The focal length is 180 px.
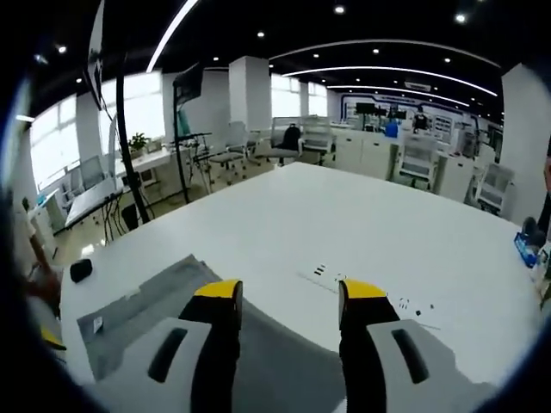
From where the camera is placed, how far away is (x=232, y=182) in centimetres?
282.1

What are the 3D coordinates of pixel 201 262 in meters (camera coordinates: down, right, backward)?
(0.129, -0.170, -0.328)

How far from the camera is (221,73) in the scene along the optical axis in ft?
12.816

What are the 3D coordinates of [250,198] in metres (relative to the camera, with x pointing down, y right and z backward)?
(-0.005, -0.113, -0.598)

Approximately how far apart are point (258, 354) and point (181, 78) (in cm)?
202.4

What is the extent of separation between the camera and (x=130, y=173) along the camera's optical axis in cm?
52.9

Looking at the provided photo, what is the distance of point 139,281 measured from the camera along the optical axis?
255mm

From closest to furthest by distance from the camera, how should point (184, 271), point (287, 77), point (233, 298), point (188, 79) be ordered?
1. point (233, 298)
2. point (184, 271)
3. point (188, 79)
4. point (287, 77)

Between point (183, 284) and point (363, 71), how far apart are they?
6.440m

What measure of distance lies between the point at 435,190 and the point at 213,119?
498.8 cm

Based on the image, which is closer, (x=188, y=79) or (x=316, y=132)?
(x=188, y=79)

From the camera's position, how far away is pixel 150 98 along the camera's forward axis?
2.869 m

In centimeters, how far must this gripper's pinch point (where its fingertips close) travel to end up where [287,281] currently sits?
18.7

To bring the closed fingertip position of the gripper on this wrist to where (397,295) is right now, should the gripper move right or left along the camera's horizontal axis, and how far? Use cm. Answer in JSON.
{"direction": "right", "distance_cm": 18.1}

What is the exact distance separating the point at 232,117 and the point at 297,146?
2.492 m

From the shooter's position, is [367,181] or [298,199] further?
[367,181]

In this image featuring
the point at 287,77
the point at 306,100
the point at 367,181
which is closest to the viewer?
the point at 367,181

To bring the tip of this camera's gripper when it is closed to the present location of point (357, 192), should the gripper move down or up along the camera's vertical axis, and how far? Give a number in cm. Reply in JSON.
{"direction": "up", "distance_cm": 8.3}

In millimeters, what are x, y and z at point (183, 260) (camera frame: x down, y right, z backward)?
(130, -217, -331)

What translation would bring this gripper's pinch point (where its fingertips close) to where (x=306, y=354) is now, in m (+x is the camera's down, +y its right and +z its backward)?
(0.146, 0.016, -0.044)

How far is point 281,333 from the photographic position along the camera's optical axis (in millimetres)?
203

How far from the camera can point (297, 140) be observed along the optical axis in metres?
2.477

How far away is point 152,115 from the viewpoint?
3.071 meters

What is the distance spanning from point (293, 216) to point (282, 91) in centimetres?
568.6

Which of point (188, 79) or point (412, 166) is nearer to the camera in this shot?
point (188, 79)

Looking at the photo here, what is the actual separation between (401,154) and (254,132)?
271.6 centimetres

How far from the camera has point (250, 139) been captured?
11.302ft
